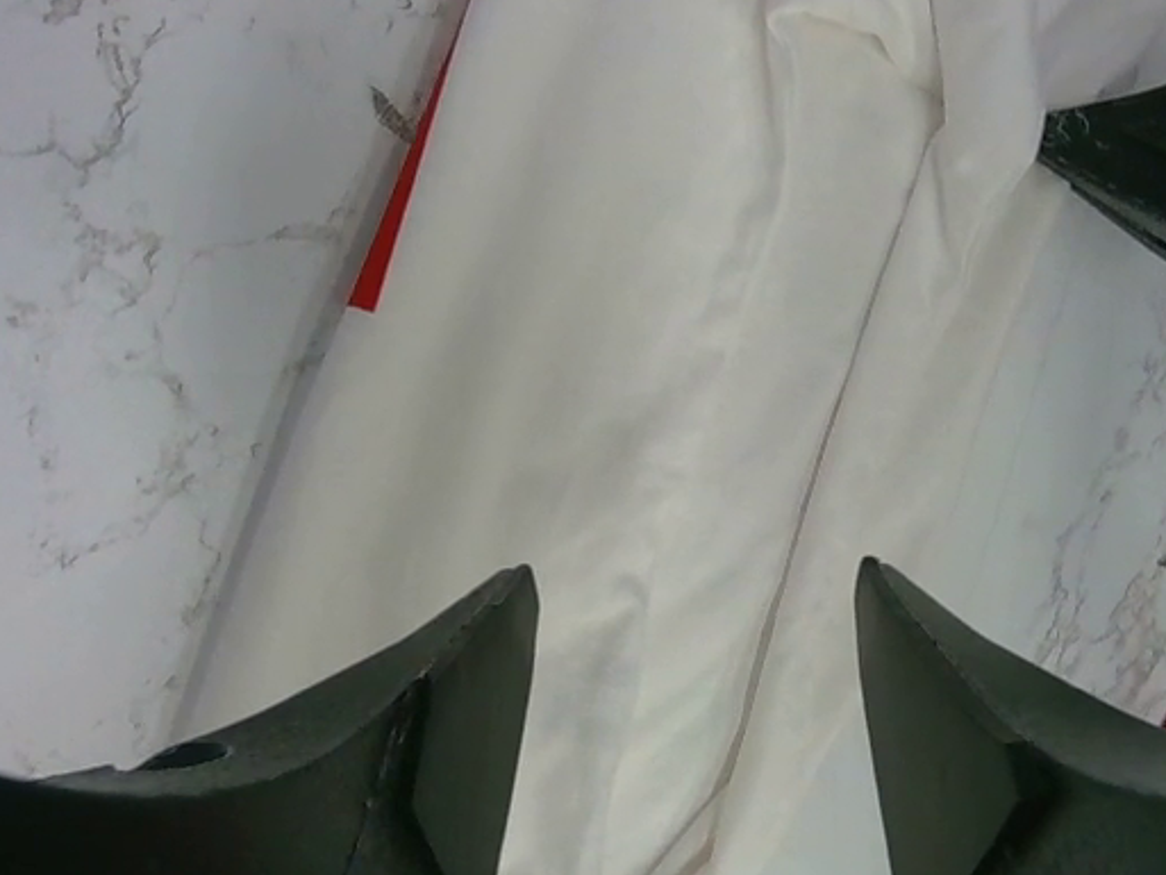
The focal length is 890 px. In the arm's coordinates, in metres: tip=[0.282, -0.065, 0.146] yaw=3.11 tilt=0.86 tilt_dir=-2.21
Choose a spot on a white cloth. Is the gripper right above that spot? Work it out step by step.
White cloth: at (671, 367)
Where the gripper would land: (440, 460)
Offset right in the picture ~ 0.078 m
Offset up in the picture ~ 0.022 m
Picture right, in the arm's axes = (cos(yaw), sin(yaw)) = (cos(3.11), sin(3.11)) = (-1.000, 0.032)
Picture up, in the arm's axes = (-sin(yaw), cos(yaw)) = (-0.032, -1.000)
Move = offset right * picture right + offset up * picture up = 0.078 * (-1.000, 0.032) + 0.022 * (-0.032, -1.000) = (-0.079, -0.020) m
Target = tip + move = (0.282, -0.065) + (-0.079, -0.020) = (0.203, -0.085) m
Distance to move = sqrt((-0.079)**2 + (-0.020)**2) = 0.081 m
Lined up (within 0.02 m)? 0.081 >= 0.02, so no
